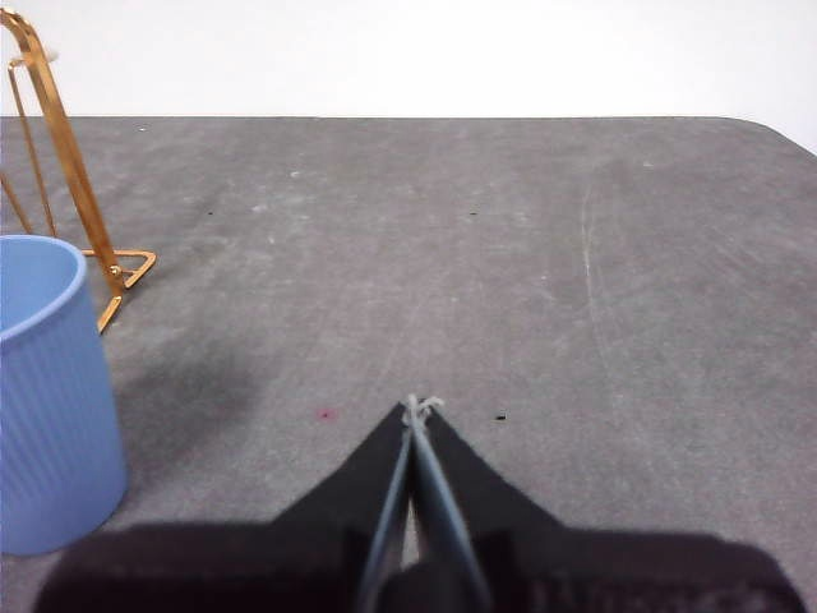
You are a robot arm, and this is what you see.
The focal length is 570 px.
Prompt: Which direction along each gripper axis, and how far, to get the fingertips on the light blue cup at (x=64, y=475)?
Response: left by 13.4 centimetres, down by 6.6 centimetres, forward by 7.5 centimetres

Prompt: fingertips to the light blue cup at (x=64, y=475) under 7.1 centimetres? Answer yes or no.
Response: no

